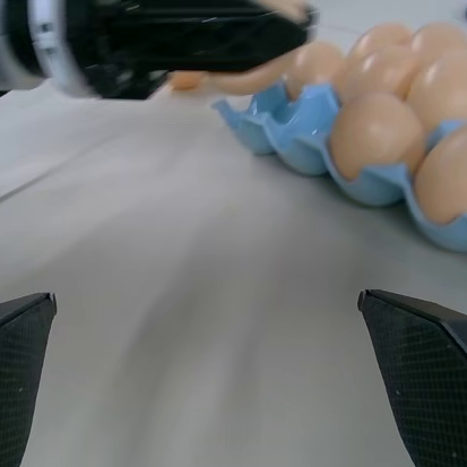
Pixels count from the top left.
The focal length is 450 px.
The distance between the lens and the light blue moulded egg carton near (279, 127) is 0.249 m.
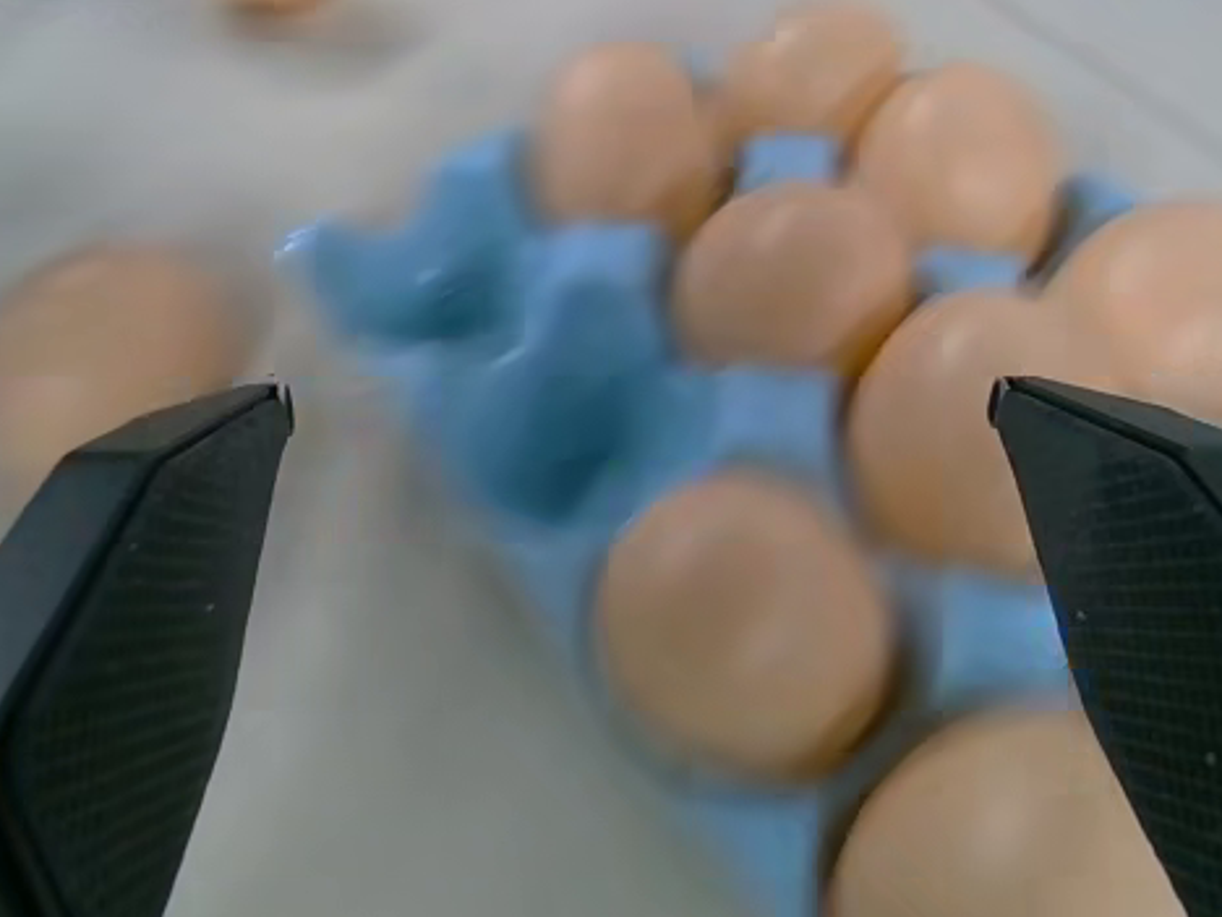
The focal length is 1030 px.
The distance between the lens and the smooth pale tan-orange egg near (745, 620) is 0.132 m.
